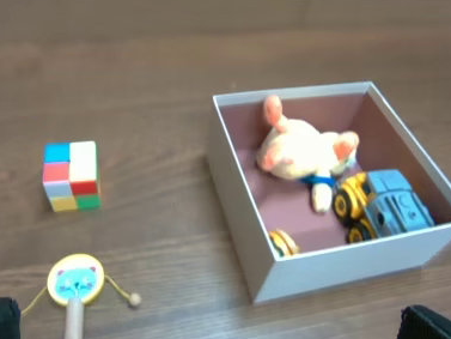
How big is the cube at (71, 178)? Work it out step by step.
True size ~ 6.9 cm
Edges: (69, 143), (73, 210)
Apparent size = sqrt((73 - 69)**2 + (210 - 143)**2) = 67 px
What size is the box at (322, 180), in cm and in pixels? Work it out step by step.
True size ~ 21.1 cm
Edges: (221, 203), (429, 156)
Apparent size = sqrt((429 - 221)**2 + (203 - 156)**2) = 213 px
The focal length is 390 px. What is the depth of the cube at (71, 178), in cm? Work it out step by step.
Depth = focal length * true size / apparent size = 390 * 6.9 / 67 = 40.2 cm
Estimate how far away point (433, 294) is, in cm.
38.8
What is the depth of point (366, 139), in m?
0.465
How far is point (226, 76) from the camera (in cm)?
57.0
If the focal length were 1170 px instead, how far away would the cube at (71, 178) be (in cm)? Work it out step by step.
Depth = focal length * true size / apparent size = 1170 * 6.9 / 67 = 120.5 cm
